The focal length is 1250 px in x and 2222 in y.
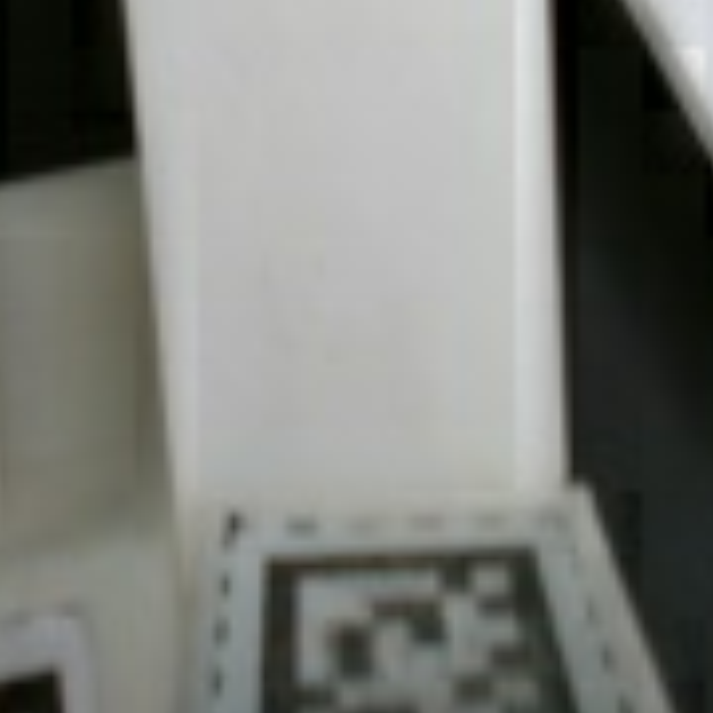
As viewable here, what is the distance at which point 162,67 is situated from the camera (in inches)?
3.88

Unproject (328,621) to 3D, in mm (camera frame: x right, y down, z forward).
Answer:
(-2, 10, 81)

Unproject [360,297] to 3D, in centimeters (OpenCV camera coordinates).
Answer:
(0.0, -0.3, 10.0)

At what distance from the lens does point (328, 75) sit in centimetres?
9.9

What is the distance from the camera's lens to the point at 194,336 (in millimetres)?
100

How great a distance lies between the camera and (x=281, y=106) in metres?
0.099

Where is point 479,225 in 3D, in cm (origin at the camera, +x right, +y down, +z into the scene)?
(1.0, -0.6, 10.0)

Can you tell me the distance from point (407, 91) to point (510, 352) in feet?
0.047

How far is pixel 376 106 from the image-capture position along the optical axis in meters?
0.099

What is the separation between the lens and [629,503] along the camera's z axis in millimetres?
200

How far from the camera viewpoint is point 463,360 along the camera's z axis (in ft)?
0.330

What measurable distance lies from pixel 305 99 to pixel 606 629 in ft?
0.114

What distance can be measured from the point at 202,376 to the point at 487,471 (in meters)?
0.024

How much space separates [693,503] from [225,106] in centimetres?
12.2

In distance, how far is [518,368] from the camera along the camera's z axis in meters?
0.101

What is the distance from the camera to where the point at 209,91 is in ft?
0.324

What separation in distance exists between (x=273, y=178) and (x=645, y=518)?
0.380 feet
